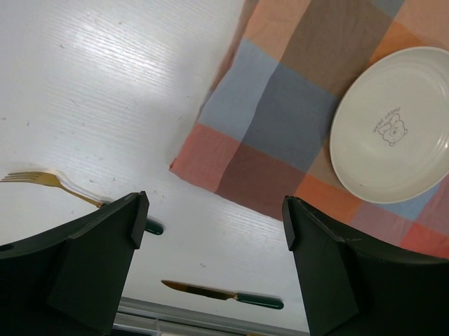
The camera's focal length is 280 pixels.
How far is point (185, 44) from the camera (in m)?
0.297
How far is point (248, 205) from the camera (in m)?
0.368
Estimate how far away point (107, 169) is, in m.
0.330
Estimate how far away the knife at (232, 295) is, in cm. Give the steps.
Real span ≈ 19.1 cm
Edge pixels: (164, 284), (283, 304)
Apparent span = √((283 - 164)² + (304 - 284)²) = 121 px
Depth = focal length · real span / apparent span = 280 · 19.1 / 121 = 44.2 cm
